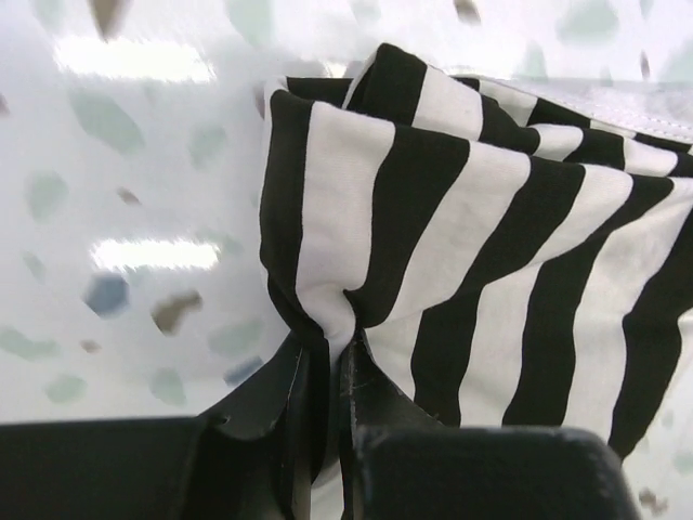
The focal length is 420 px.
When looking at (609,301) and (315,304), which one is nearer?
(315,304)

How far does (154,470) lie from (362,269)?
0.327 ft

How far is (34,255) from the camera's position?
0.131 meters

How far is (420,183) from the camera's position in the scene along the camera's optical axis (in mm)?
128

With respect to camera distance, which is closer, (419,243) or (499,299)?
(419,243)

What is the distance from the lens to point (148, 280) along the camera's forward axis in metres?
0.139

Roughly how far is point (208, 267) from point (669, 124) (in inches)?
6.54

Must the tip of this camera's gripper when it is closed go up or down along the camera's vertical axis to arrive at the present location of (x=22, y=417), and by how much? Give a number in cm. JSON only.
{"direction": "down", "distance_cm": 3.1}

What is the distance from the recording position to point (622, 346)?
6.84 inches

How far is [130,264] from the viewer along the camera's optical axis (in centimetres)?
13.7

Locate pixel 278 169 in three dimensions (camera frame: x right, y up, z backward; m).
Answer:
(-0.021, 0.027, -0.120)

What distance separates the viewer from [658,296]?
168 millimetres

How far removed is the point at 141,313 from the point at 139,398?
1.37 inches

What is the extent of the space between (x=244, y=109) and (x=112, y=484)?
11.5cm

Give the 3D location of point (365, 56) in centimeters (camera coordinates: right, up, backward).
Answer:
(0.4, 6.2, -12.6)

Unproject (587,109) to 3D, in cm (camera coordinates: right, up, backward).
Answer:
(7.8, 5.1, -13.9)

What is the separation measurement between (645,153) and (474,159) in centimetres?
6.7

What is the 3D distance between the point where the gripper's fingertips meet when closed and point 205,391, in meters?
0.053

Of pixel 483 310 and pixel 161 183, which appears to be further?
pixel 483 310

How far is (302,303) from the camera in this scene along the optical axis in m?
0.122

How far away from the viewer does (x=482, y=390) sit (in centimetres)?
16.7

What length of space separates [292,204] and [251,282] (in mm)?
38

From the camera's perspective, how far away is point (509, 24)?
0.129m

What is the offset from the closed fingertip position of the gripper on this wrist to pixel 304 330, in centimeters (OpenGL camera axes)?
(-0.6, 0.4, 2.3)

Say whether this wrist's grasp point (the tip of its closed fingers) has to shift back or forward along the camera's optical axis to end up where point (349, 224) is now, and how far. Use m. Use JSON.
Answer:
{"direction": "back", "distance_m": 0.024}
